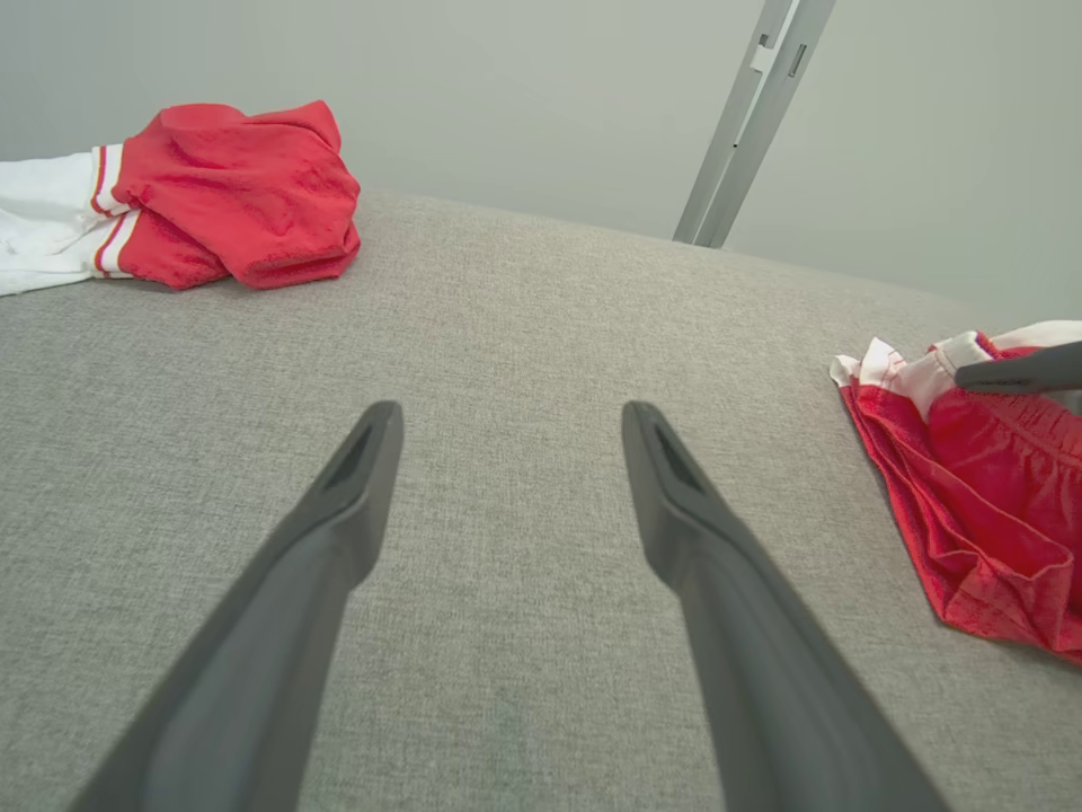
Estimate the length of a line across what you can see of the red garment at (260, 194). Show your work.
Real size ≈ 13.2 cm
Endpoints: (92, 198), (357, 193)
Size in the image = √((357 - 92)² + (198 - 193)²) = 265 px
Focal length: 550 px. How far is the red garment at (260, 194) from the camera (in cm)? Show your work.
Distance from the camera = focal length · real size / size in the image = 550 · 13.2 / 265 = 27.4 cm
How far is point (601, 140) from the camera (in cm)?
68.6
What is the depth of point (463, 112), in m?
0.67
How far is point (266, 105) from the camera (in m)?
0.66
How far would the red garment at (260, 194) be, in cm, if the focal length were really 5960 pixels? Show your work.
Distance from the camera = focal length · real size / size in the image = 5960 · 13.2 / 265 = 296.9 cm
